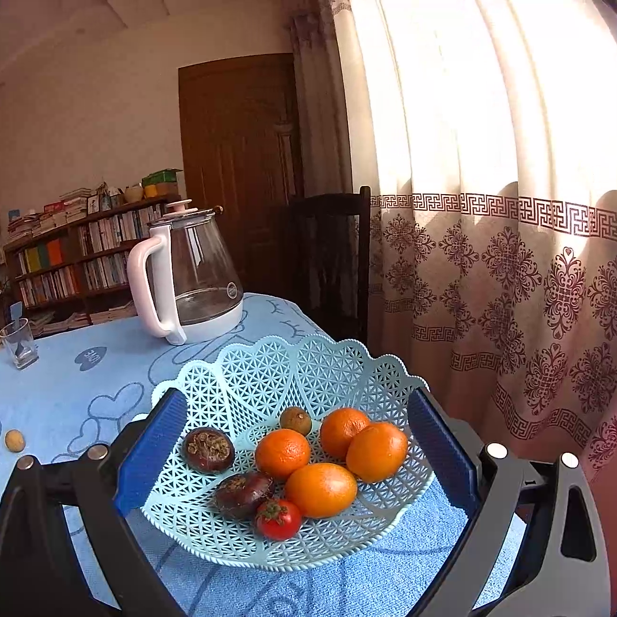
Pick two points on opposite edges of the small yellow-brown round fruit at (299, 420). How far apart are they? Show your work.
Real span ≈ 2.6 cm
Edges: (281, 414), (312, 425)
Span in pixels = √((312 − 281)² + (425 − 414)²) = 33 px
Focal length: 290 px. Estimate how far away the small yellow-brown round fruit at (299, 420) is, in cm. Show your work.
Depth = focal length × real span ÷ span in pixels = 290 × 2.6 ÷ 33 = 22.8 cm
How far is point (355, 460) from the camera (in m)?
0.16
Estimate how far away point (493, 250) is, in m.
0.55
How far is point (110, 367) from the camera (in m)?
0.35
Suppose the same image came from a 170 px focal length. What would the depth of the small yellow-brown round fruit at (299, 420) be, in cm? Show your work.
Depth = focal length × real span ÷ span in pixels = 170 × 2.6 ÷ 33 = 13.4 cm
